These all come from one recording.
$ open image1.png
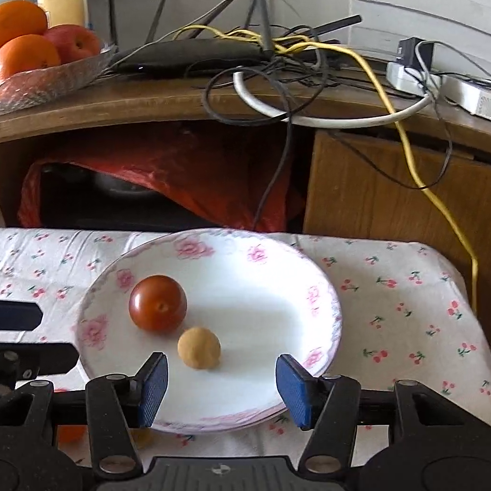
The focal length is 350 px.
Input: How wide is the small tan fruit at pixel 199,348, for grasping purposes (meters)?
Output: 0.028 meters
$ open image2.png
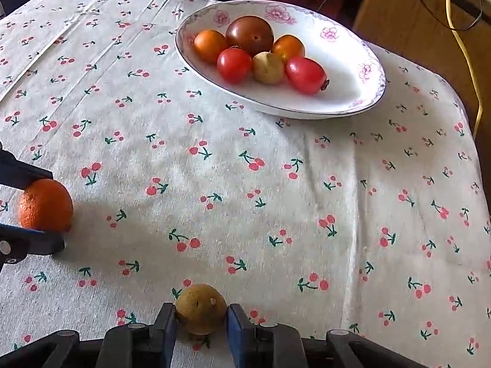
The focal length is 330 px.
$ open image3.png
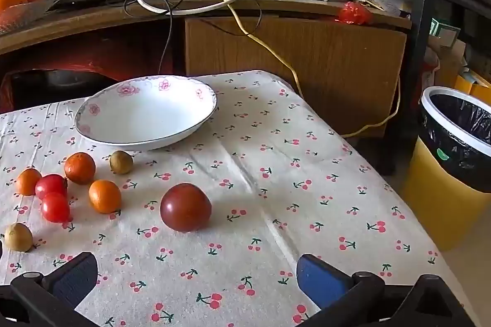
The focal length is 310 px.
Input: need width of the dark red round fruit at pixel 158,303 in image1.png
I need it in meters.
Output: 0.041 meters
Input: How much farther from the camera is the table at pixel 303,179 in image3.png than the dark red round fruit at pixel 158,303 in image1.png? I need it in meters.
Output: 0.067 meters
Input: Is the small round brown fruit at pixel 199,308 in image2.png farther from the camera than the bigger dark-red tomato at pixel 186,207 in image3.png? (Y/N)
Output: N
